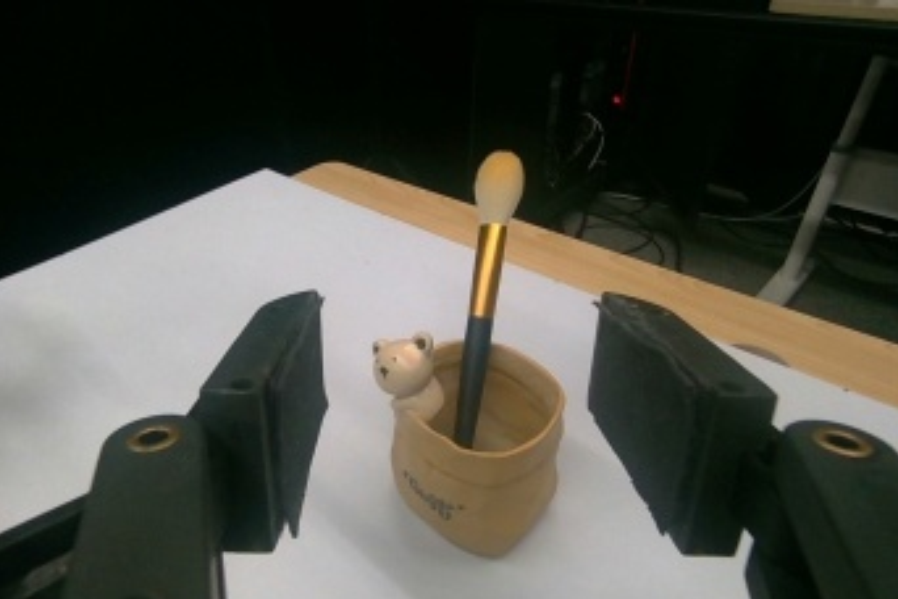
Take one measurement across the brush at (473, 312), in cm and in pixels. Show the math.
Physical span ≈ 12.4 cm
Edges: (456, 403), (505, 153)
Apparent span = √((505 - 456)² + (403 - 153)²) = 255 px
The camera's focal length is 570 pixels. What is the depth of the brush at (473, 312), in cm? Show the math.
Distance = focal length × physical span / apparent span = 570 × 12.4 / 255 = 27.7 cm
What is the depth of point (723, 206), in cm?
188.1
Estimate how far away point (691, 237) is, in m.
1.788
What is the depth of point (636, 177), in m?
1.953
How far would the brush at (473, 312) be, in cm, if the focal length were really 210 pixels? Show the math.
Distance = focal length × physical span / apparent span = 210 × 12.4 / 255 = 10.2 cm
